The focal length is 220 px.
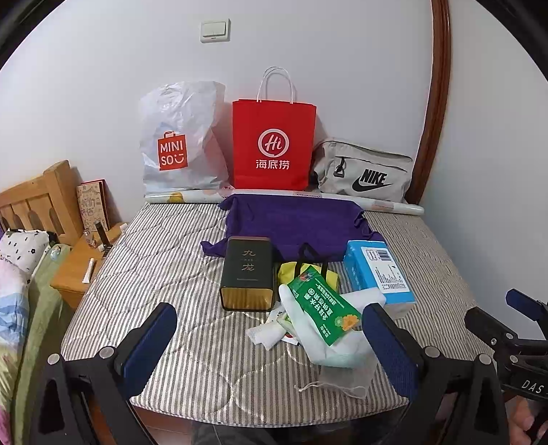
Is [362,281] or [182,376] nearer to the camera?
[182,376]

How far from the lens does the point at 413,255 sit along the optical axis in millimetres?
488

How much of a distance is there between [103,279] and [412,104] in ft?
3.55

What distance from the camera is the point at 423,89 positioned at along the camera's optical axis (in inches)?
23.33

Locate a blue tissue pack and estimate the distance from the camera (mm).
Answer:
(378,272), 347 mm

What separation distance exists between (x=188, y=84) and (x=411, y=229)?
76.0cm

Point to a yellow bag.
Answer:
(292,272)

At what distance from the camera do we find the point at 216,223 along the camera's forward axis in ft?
1.75

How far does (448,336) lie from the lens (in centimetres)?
29.3

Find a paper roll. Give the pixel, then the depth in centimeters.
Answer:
[389,206], 63.4 centimeters

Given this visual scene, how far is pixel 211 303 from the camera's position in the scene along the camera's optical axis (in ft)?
1.12

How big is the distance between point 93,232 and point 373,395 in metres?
0.96

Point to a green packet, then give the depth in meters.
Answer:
(321,308), 0.275 meters

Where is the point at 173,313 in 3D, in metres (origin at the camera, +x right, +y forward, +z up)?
(-0.052, 0.098, -0.046)

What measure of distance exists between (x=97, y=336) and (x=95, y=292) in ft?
0.35

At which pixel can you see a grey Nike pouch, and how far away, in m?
[364, 171], 0.623 m

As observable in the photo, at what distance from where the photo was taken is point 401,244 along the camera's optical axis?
0.52 metres

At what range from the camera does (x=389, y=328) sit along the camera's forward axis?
0.08 meters

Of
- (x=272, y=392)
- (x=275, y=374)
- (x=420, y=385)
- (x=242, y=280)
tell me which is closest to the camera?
(x=420, y=385)

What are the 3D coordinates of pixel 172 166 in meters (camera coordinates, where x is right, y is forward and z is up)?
(-0.270, 0.539, 0.154)

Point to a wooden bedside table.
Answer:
(79, 269)

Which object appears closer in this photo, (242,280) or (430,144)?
(242,280)

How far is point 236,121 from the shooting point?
0.55 meters
